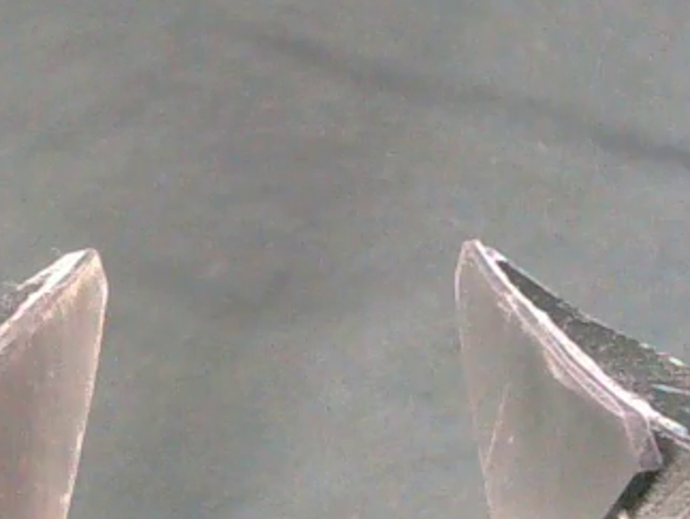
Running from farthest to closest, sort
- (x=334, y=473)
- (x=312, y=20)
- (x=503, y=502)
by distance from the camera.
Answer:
(x=334, y=473) → (x=312, y=20) → (x=503, y=502)

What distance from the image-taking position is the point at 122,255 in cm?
30.1

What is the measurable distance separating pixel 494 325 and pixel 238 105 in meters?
0.198

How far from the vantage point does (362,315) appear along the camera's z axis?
0.350m

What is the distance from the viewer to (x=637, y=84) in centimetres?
37.8

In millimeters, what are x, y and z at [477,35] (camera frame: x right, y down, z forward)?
(54, -91, 337)

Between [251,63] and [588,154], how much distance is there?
163 mm

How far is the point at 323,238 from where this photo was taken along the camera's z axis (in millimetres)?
333

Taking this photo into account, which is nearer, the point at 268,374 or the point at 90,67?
the point at 90,67

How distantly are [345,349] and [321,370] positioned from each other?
13 millimetres

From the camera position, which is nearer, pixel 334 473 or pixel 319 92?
pixel 319 92

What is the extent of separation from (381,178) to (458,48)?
0.201 ft

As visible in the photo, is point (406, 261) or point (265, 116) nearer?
point (265, 116)

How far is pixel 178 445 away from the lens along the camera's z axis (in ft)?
1.087

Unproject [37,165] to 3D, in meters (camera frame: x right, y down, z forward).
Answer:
(-0.106, -0.032, 0.279)

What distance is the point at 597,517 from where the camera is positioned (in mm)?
88

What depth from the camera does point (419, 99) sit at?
1.096ft

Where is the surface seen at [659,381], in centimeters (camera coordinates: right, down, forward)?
(3.3, 1.3, 9.2)

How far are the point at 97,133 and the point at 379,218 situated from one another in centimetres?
11.8

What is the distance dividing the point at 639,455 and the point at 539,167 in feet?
0.989

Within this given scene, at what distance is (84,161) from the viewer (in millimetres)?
286

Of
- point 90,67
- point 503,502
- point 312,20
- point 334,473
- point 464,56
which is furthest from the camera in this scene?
point 334,473

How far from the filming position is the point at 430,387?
37.4cm
